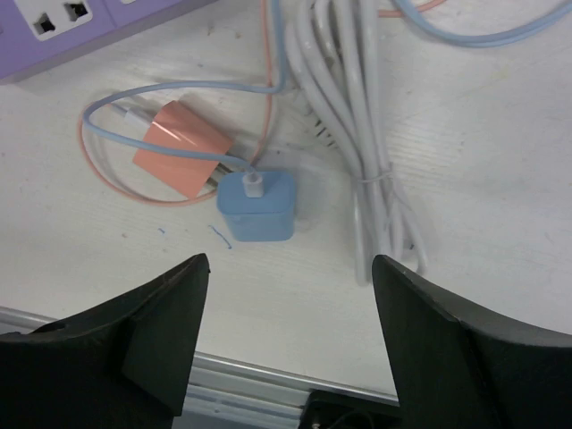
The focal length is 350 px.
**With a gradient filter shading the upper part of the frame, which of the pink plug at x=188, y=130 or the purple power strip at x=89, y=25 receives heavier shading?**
The purple power strip.

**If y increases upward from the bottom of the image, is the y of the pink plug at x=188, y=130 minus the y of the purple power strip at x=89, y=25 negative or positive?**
Negative.

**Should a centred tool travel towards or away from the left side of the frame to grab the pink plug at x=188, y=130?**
Towards.

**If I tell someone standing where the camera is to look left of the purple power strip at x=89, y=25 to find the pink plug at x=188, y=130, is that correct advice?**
No.

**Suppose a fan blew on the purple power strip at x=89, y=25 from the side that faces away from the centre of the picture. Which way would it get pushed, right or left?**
Right.

